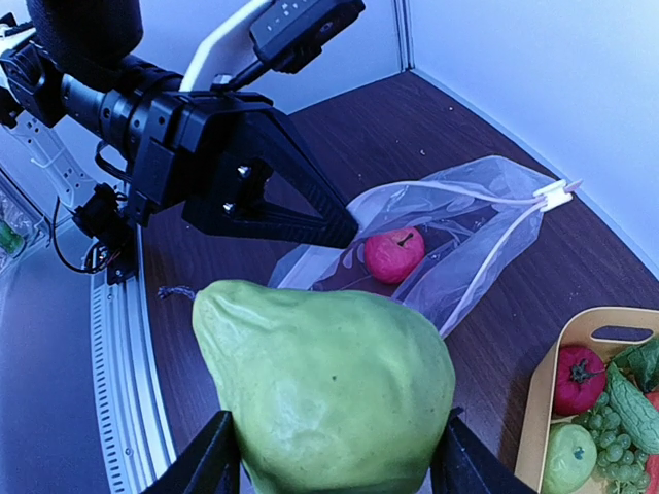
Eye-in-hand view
(1) is the spot at pixel (594, 474) behind the green pear-shaped fruit at pixel (325, 386) depth-wise
Return a boolean.
Solution: True
(2) At what distance from the camera does the red fruit at pixel (579, 378) appear? Give it in inches. Use a full sentence.
Solution: The range from the camera to the red fruit at pixel (579, 378) is 10.6 inches.
(3) depth of the spot at pixel (144, 216)
Give it in inches. Use a full sentence.
Solution: The spot at pixel (144, 216) appears at a camera distance of 5.8 inches.
(4) When you look at this picture and think about how far things are from the camera, which would you say is nearer, the spot at pixel (320, 350) or the spot at pixel (63, 175)? Use a full sentence.
Solution: Of the two, the spot at pixel (320, 350) and the spot at pixel (63, 175), the one nearest the camera is the spot at pixel (320, 350).
(5) For this image, is the spot at pixel (460, 121) less than 40 inches away from the camera? Return a boolean.
Solution: True
